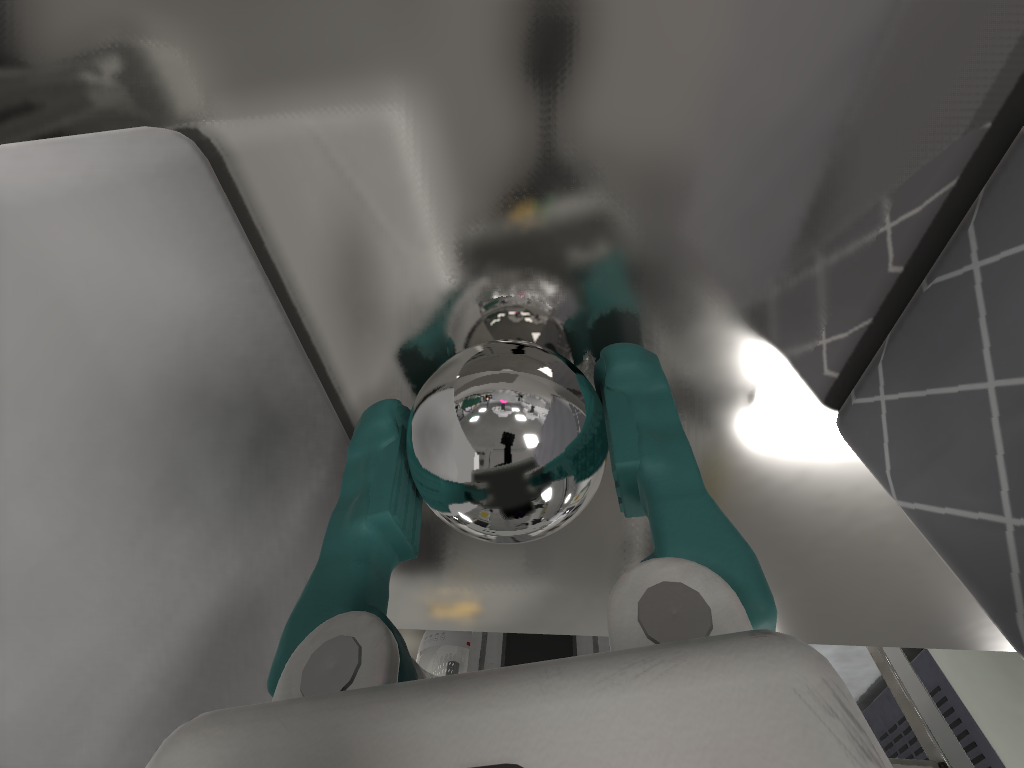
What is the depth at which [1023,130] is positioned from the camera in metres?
0.085

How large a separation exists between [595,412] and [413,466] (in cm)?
4.2

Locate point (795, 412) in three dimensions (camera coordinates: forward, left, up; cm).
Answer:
(13.1, -8.4, -0.8)

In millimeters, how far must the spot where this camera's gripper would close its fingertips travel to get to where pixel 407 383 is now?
33

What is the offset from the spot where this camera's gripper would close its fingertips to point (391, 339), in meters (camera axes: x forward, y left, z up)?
(0.003, 0.033, 0.019)

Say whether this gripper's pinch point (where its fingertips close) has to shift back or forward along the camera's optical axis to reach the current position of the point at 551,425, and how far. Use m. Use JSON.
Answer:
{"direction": "back", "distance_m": 0.034}

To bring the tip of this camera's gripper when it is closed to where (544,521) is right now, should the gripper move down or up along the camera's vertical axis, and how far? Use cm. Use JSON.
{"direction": "down", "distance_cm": 2.2}

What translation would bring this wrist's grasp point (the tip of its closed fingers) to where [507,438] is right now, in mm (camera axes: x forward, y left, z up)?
(-36, 0, -4)

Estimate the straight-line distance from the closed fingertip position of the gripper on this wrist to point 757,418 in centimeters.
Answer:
7.6

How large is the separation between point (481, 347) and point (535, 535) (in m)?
0.044

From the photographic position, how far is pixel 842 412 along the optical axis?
123 mm

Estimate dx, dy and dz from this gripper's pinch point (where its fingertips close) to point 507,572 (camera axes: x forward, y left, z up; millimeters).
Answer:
(65, 1, -73)

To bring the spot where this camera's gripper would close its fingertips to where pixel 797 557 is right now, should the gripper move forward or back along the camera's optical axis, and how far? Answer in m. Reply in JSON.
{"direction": "forward", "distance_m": 0.047}

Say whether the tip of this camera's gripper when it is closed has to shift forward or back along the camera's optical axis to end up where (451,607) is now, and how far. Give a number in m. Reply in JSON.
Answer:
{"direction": "forward", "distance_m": 0.084}

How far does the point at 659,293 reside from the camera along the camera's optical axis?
11.3cm

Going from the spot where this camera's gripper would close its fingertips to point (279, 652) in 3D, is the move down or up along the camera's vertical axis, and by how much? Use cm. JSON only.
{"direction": "down", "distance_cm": 3.7}

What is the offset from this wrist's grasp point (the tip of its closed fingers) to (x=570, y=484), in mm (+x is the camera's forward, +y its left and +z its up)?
(-31, -13, -14)

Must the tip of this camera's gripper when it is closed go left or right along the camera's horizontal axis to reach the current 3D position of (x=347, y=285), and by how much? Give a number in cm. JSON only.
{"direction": "left", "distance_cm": 4.2}

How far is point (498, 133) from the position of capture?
0.312 ft

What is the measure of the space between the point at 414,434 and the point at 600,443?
0.041m
